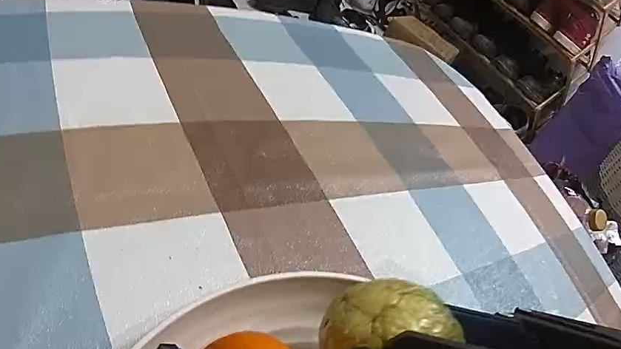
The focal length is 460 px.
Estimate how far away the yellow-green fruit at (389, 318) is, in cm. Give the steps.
Physical span ≈ 4.6 cm
Edge pixels: (319, 345), (440, 299)
Apparent span = √((440 − 319)² + (345 − 299)²) = 129 px
Distance from the camera = focal length × physical span ÷ apparent span = 460 × 4.6 ÷ 129 = 16.4 cm
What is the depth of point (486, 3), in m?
1.48
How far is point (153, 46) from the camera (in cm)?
28.1
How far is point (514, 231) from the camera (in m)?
0.31
